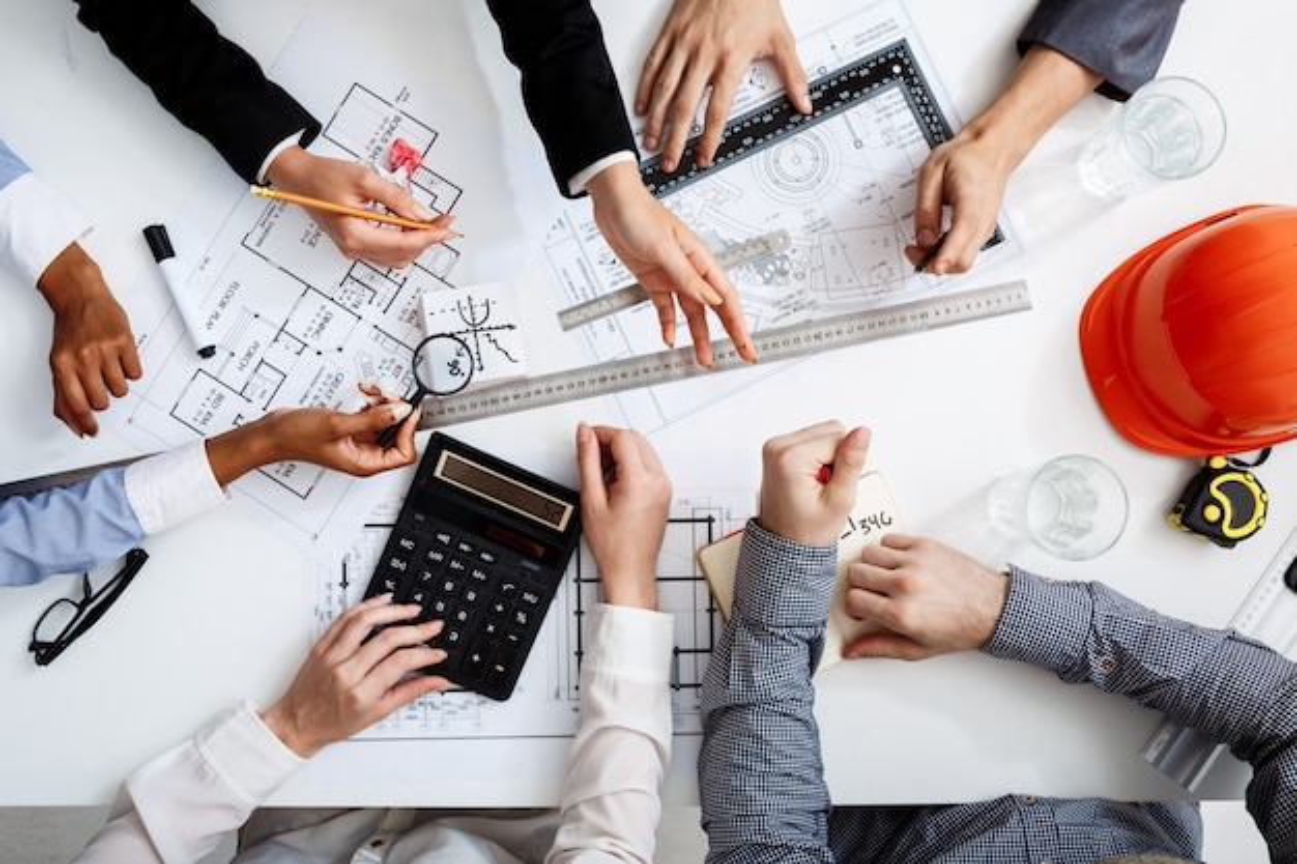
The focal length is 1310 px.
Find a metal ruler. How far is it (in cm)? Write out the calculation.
Location: (726, 355)
Opposite edges: (419, 421), (1028, 297)
Apparent span = √((1028 − 419)² + (421 − 297)²) = 621 px
True span ≈ 50.9 cm
Distance = focal length × true span / apparent span = 1310 × 50.9 / 621 = 107.4 cm
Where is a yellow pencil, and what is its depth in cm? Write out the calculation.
Location: (340, 208)
Opposite edges: (249, 189), (440, 226)
Apparent span = √((440 − 249)² + (226 − 189)²) = 195 px
True span ≈ 15.4 cm
Distance = focal length × true span / apparent span = 1310 × 15.4 / 195 = 103.5 cm
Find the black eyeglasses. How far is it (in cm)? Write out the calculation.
Location: (79, 612)
Opposite edges: (34, 653), (148, 554)
Apparent span = √((148 − 34)² + (653 − 554)²) = 151 px
True span ≈ 12.2 cm
Distance = focal length × true span / apparent span = 1310 × 12.2 / 151 = 105.8 cm
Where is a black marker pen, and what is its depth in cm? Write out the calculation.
Location: (177, 289)
Opposite edges: (150, 226), (208, 357)
Apparent span = √((208 − 150)² + (357 − 226)²) = 143 px
True span ≈ 11.7 cm
Distance = focal length × true span / apparent span = 1310 × 11.7 / 143 = 107.2 cm
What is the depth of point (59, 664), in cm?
106.0
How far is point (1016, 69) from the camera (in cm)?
108.7
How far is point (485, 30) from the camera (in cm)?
109.6
